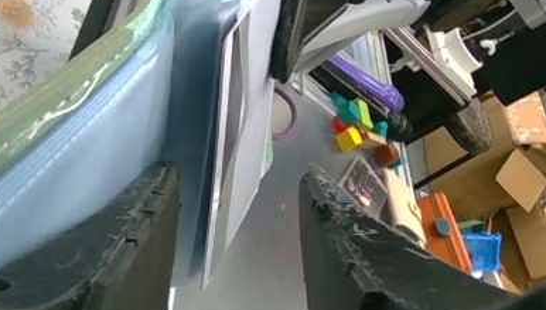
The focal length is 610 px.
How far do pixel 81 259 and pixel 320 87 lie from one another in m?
0.881

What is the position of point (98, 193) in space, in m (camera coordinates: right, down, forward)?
(-0.035, 0.007, 0.120)

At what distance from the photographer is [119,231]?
3.86 inches

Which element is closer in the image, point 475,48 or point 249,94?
point 249,94

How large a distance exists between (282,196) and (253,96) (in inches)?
22.40

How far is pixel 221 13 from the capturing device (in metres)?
0.134

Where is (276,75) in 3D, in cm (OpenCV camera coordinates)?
(0.1, -2.5, 18.7)

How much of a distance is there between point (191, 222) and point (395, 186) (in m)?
0.817

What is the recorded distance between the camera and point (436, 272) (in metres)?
0.084

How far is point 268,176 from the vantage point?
2.410 ft

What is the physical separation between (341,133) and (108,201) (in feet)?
2.587

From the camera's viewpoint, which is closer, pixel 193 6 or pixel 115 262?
pixel 115 262

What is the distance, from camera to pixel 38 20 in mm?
564

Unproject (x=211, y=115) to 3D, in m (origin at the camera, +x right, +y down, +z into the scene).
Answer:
(-0.015, -0.010, 0.147)

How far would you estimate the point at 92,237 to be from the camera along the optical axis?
0.095 metres

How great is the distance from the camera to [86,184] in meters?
0.114

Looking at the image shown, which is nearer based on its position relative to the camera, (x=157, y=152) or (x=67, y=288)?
(x=67, y=288)

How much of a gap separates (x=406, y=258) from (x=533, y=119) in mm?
3349

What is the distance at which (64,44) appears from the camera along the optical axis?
576 millimetres

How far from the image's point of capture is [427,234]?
154.2 cm

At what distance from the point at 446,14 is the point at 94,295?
21.32 inches

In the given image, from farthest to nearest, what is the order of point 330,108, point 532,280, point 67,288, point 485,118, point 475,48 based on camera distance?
point 532,280 → point 485,118 → point 475,48 → point 330,108 → point 67,288

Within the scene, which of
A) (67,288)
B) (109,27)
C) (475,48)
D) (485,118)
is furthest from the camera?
(485,118)
